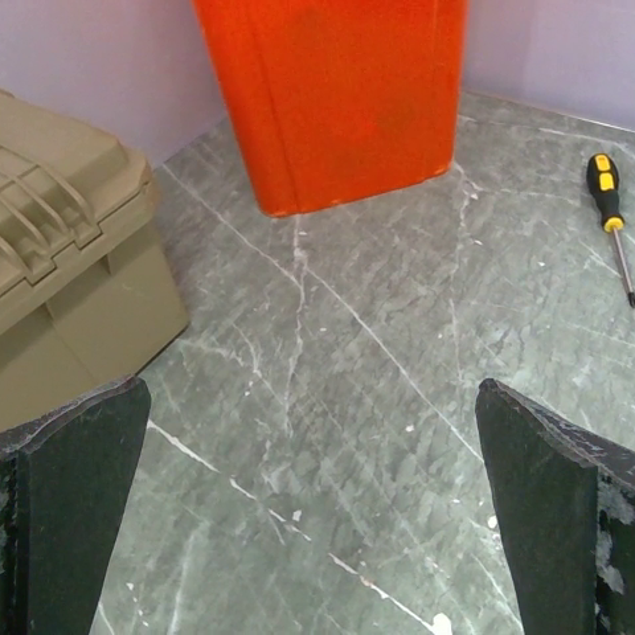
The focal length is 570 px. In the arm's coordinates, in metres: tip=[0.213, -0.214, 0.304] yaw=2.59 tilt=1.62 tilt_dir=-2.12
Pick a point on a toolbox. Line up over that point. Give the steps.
Toolbox: at (5, 304)
Where the gripper would land: below the picture
Gap right in the picture ~ -0.219 m
Gap up in the picture ~ 0.160 m
Picture right, in the arm's axes = (cos(yaw), sin(yaw)) = (cos(2.59), sin(2.59)) = (-0.852, 0.524)
Picture up, in the arm's axes = (-sin(yaw), cos(yaw)) = (-0.524, -0.852)
Move = gap right * picture right + gap up * picture up = -0.219 * (-0.852, 0.524) + 0.160 * (-0.524, -0.852) = (0.103, -0.251) m
New position = tip + move = (0.213, -0.214) + (0.103, -0.251) = (0.316, -0.465) m
Length of the move = sqrt(0.103**2 + (-0.251)**2) = 0.271 m
Lined up already (within 0.02 m)? 0.271 >= 0.02, so no
